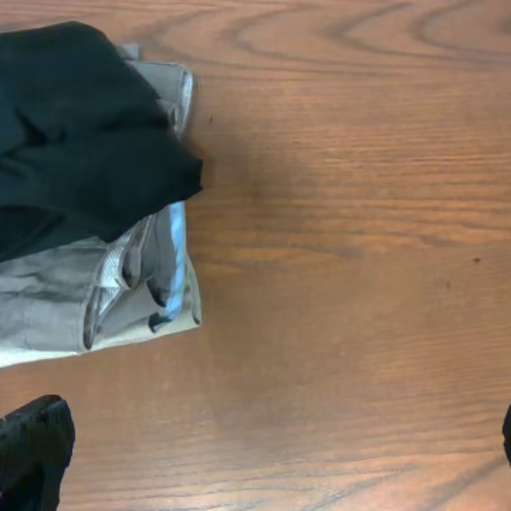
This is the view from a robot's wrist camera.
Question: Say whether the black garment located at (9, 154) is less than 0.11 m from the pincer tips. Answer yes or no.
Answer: No.

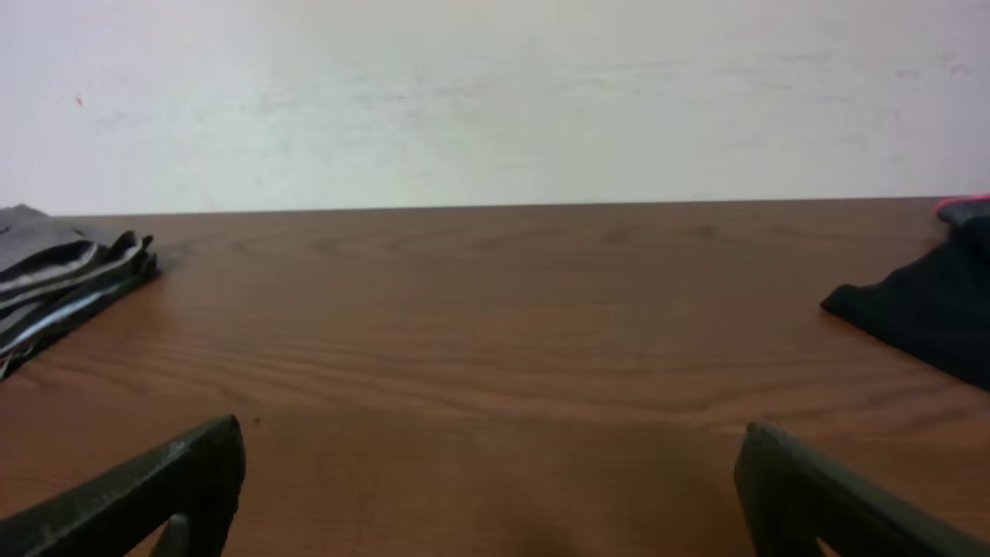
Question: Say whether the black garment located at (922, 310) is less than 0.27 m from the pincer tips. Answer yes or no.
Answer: No.

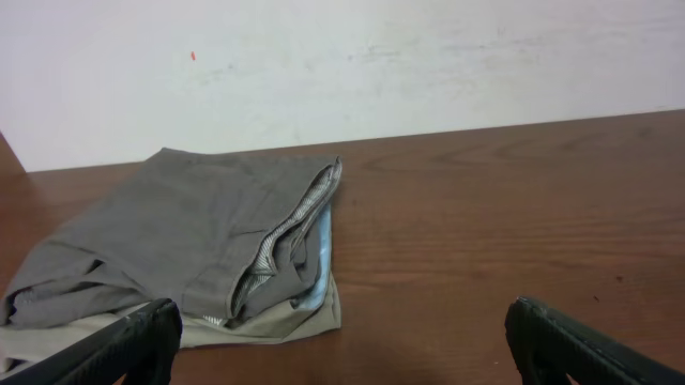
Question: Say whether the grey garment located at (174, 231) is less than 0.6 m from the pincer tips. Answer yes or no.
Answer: Yes.

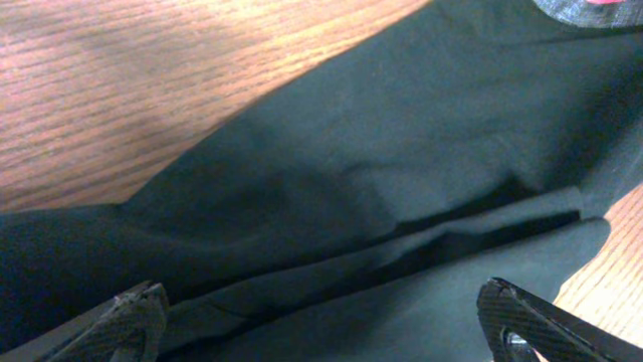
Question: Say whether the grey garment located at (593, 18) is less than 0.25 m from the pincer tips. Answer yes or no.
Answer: No.

